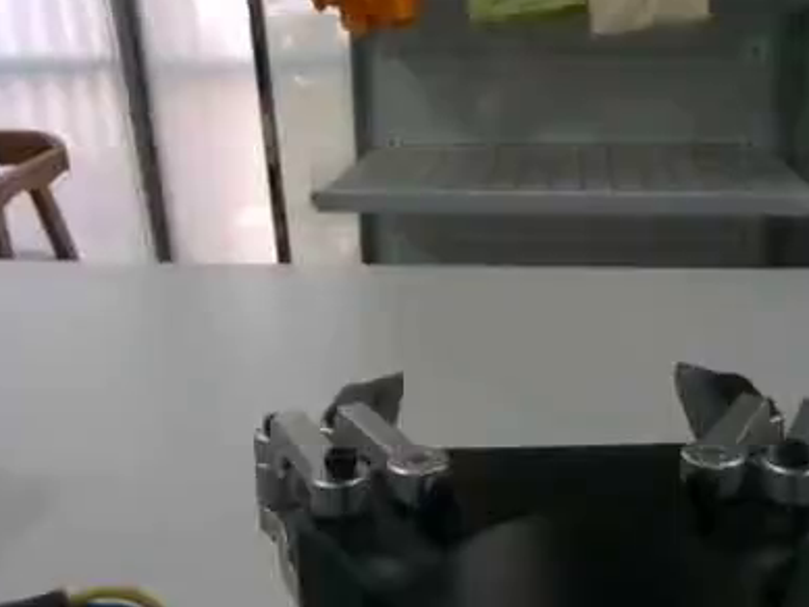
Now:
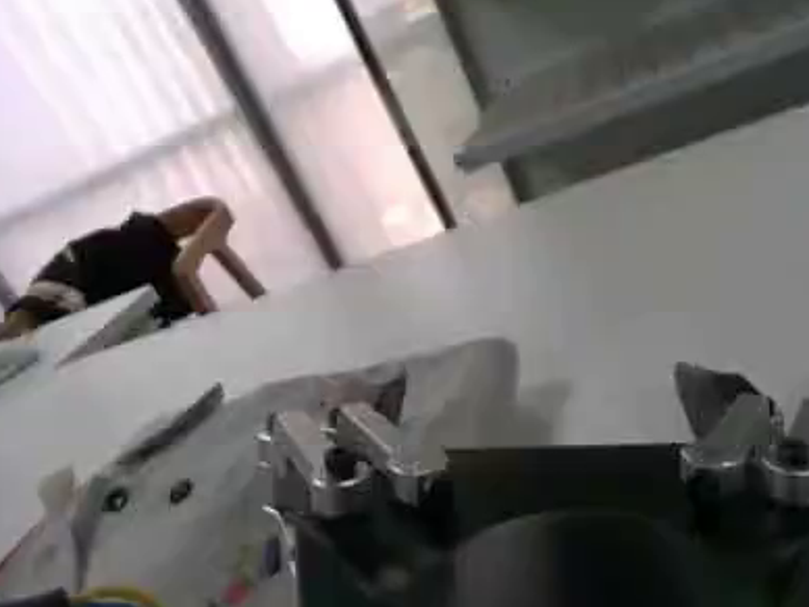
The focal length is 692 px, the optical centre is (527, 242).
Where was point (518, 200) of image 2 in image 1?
[366, 256]
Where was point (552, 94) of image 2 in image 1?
[423, 170]
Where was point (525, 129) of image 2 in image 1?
[389, 193]
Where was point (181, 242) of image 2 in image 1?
[0, 168]
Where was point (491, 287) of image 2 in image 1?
[268, 329]
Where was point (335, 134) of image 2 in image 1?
[211, 124]
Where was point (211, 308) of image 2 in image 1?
[7, 252]
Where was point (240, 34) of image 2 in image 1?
out of view
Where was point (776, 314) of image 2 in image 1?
[467, 427]
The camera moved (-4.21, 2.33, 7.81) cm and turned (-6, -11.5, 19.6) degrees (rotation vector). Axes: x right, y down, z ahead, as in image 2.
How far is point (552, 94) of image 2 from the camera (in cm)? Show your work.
In image 1: (423, 170)
Lens distortion: small
With the camera's turn undone = (423, 170) rotated by (6, 11.5, -19.6) degrees = (529, 114)
Disparity in x = 529 - 552 = -23 px
Pixels from centre = 529 - 527 = 2 px
Depth = (focal length × move right - pixels from centre × move ahead) / disparity = (692 × (-4.21) - 2 × 7.81) / (-23) = (-2913.32 - 15.62) / (-23) = -2928.94 / (-23) = 127.3 cm
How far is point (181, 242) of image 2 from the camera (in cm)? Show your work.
In image 1: (0, 168)
Lens distortion: too large to triangulate
Depth by eye ≈ 191.9 cm
